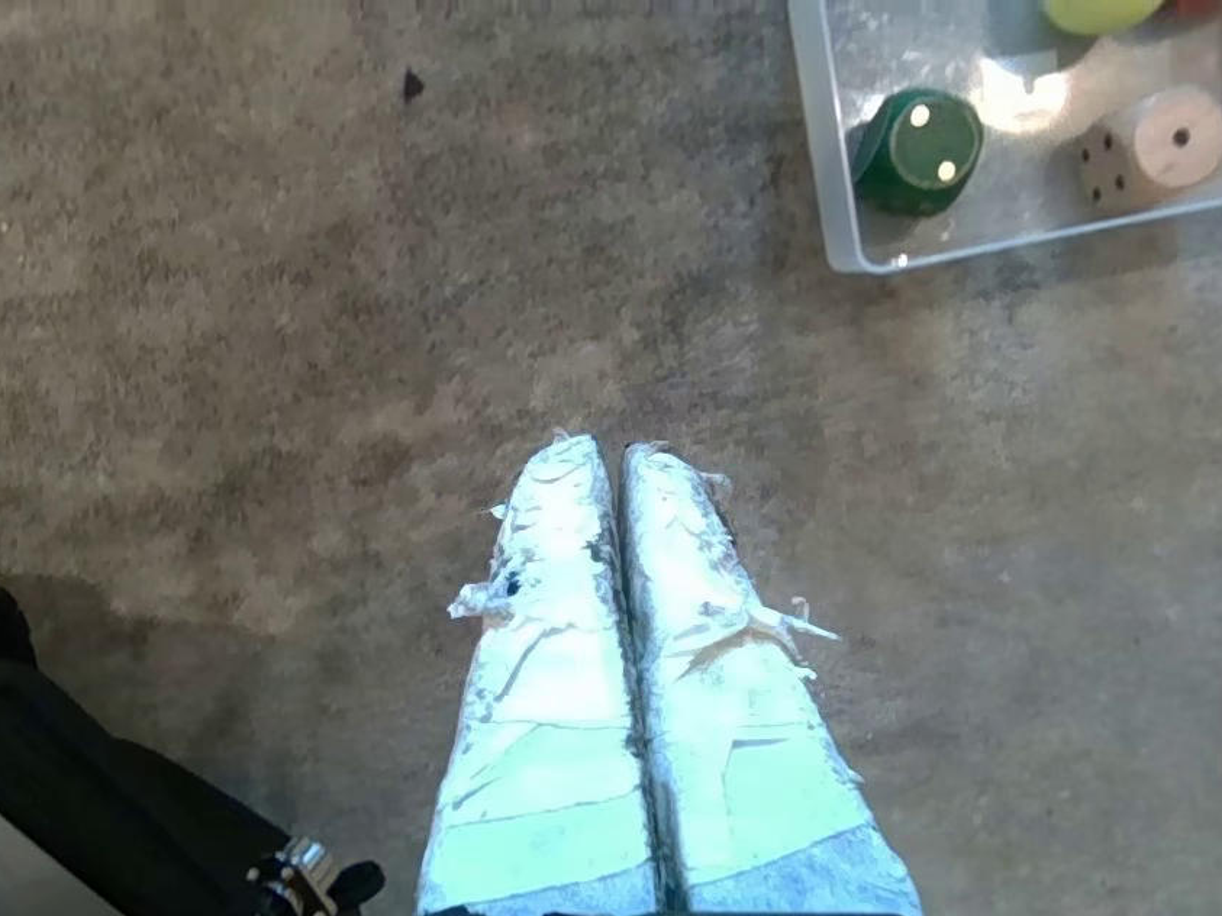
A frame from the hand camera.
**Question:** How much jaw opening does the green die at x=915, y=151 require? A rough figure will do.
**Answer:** approx. 0.06 metres

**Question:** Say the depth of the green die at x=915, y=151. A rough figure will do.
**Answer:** approx. 0.47 metres

